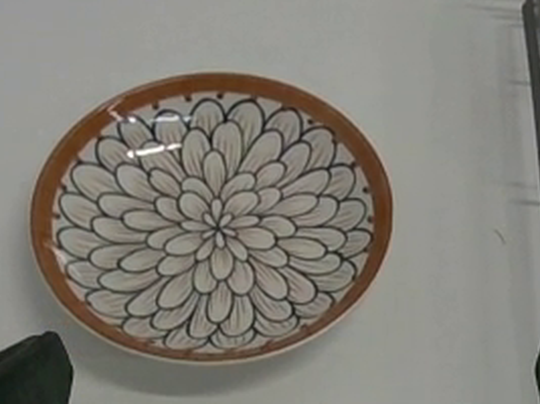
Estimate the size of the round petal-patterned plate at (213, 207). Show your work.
Real span ≈ 20.3 cm
Edge pixels: (31, 218), (391, 218)
Span in pixels = 391 − 31 = 360 px
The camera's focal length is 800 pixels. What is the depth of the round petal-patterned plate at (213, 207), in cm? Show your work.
Distance from the camera = focal length × real span ÷ span in pixels = 800 × 20.3 ÷ 360 = 45.1 cm
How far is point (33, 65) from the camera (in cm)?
55.3
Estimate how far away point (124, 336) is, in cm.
41.1
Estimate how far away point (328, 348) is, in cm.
44.9
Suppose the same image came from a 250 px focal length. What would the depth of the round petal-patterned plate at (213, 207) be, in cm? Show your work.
Distance from the camera = focal length × real span ÷ span in pixels = 250 × 20.3 ÷ 360 = 14.1 cm
